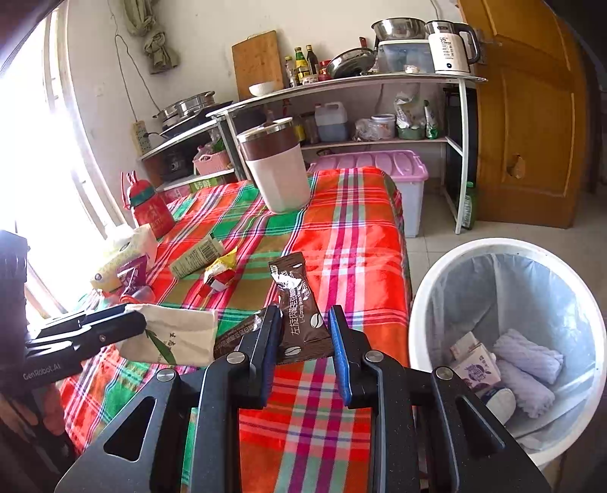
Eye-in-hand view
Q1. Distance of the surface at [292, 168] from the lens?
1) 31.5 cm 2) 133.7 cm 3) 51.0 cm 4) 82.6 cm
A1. 1)

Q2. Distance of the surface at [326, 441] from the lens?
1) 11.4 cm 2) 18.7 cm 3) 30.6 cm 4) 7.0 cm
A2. 1)

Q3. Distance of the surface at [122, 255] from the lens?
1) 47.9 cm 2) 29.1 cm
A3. 2)

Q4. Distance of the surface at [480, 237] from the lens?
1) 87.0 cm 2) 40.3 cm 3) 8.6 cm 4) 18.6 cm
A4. 1)

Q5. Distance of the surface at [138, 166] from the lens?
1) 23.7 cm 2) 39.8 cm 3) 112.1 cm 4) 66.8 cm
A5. 3)

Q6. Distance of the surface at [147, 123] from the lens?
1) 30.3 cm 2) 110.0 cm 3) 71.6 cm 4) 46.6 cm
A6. 2)

